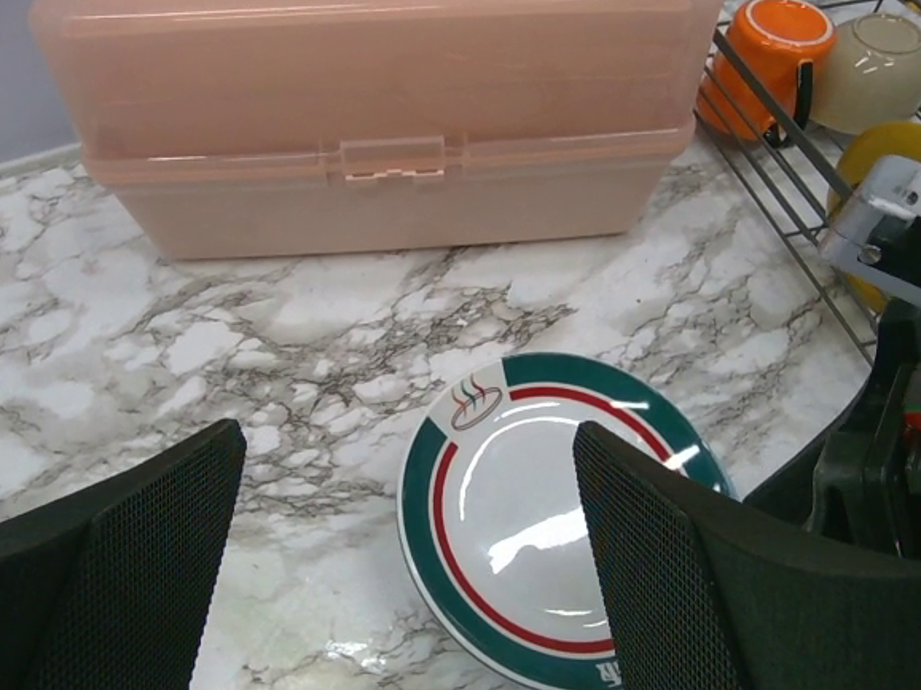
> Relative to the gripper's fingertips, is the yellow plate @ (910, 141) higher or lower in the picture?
higher
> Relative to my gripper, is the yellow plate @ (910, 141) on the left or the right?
right
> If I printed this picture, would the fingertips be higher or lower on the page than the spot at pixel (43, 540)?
higher
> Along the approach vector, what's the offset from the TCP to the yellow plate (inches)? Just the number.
10.9
